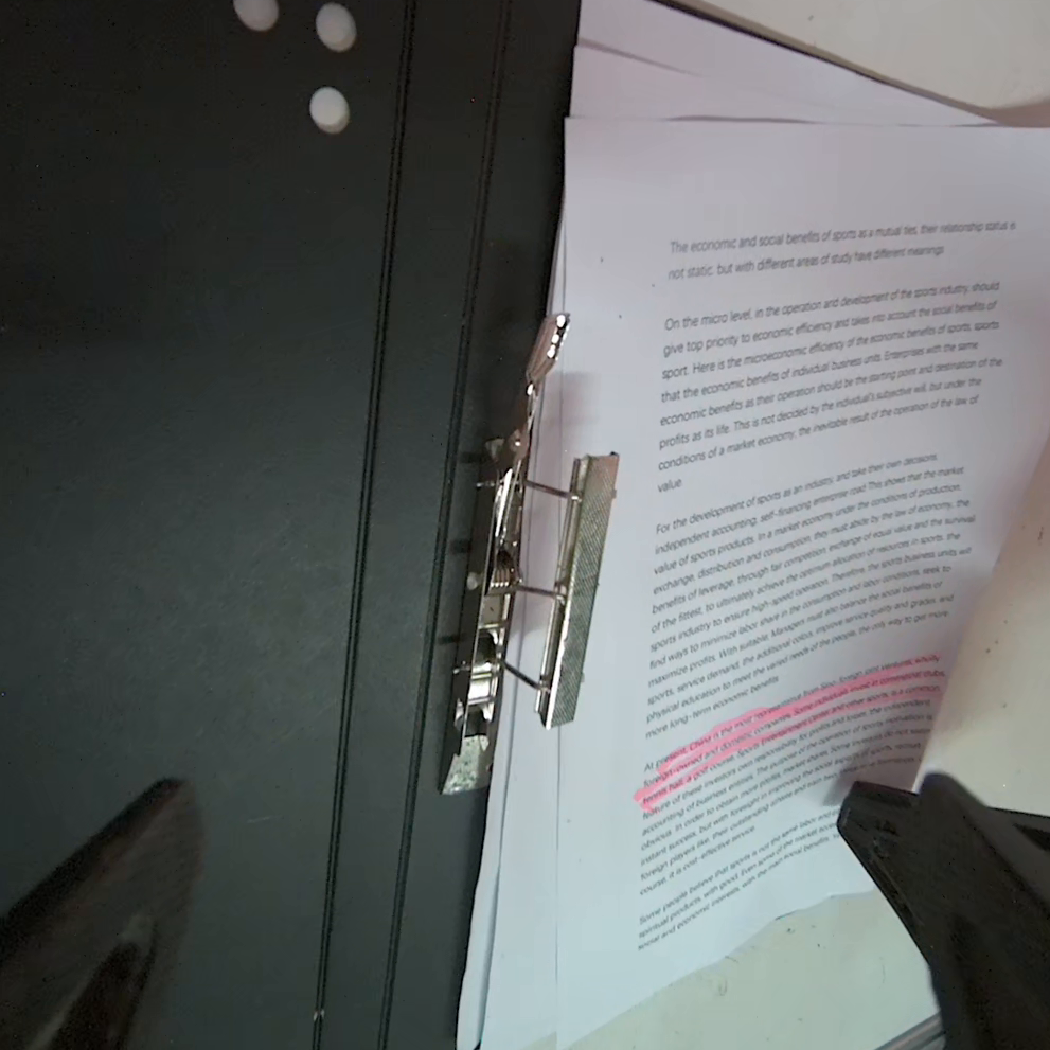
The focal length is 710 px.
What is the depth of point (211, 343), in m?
0.147
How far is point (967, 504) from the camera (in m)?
0.283
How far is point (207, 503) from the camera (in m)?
0.156
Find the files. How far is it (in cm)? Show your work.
Position in the image: (783, 458)
Endpoints: (743, 940), (849, 70)
Size in pixels = √((849 − 743)² + (940 − 70)²) = 876 px
Physical size ≈ 31.2 cm
Depth = focal length × physical size ÷ size in pixels = 710 × 31.2 ÷ 876 = 25.3 cm
